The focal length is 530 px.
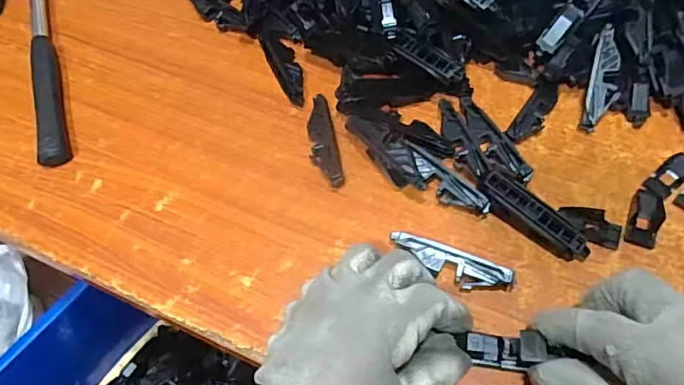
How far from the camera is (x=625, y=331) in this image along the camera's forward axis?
0.841 feet

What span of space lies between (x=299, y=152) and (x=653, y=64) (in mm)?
271

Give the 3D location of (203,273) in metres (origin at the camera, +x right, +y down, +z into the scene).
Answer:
(-0.095, 0.055, 0.359)

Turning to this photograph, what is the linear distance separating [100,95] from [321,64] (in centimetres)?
19.0

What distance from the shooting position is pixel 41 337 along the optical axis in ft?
2.281

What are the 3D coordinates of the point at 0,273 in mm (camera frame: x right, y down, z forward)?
(-544, 129, 830)

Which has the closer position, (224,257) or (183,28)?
(224,257)

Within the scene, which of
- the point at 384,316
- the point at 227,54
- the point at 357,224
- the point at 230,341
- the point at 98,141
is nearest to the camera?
the point at 384,316

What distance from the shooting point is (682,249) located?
352 millimetres

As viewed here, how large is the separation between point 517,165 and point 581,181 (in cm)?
5.1

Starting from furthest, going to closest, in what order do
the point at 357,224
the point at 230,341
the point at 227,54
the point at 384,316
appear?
the point at 227,54 > the point at 357,224 > the point at 230,341 > the point at 384,316

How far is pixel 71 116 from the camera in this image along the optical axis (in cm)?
43.2

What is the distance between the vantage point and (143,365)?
79.8 cm

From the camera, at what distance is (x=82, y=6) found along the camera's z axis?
1.640 ft

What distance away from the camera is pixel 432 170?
0.375 m

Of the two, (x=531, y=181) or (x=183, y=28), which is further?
(x=183, y=28)

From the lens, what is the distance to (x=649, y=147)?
39.3 cm

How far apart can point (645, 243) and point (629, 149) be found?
3.07 inches

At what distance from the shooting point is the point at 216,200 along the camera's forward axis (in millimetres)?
389

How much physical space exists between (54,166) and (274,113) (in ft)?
0.577

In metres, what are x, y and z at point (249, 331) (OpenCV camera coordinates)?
(-0.059, 0.089, 0.338)

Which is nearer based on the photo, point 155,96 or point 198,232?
point 198,232

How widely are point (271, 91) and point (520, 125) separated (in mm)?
200
